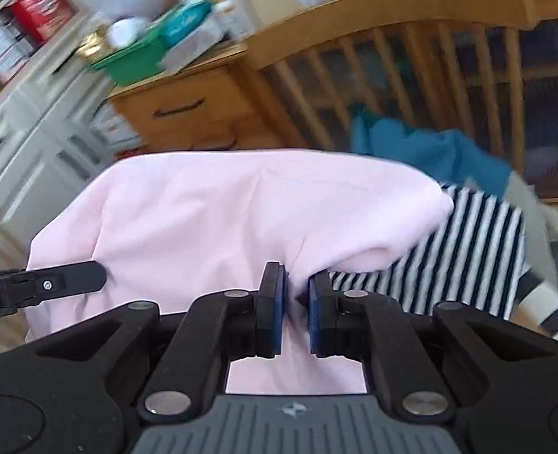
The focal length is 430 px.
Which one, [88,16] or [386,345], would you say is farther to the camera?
[88,16]

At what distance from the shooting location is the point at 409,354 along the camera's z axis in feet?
0.24

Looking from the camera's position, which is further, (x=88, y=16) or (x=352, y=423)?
(x=88, y=16)

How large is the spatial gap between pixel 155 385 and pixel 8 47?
57.69 inches

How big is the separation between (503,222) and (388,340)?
319 mm

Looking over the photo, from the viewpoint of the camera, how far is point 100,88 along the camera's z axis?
4.500ft

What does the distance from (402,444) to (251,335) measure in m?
0.05

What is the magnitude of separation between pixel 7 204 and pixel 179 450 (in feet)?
4.28

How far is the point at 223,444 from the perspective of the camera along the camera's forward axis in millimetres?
53

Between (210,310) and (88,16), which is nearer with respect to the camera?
(210,310)

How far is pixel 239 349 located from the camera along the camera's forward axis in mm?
99

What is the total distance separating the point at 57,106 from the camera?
4.072ft

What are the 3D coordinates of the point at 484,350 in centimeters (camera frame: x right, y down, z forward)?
(3.6, 2.3, 7.0)

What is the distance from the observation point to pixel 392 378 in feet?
0.21

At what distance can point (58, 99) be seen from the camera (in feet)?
4.09

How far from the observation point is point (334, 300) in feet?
0.35

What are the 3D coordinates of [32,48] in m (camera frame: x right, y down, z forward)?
(-0.819, -0.558, 1.188)
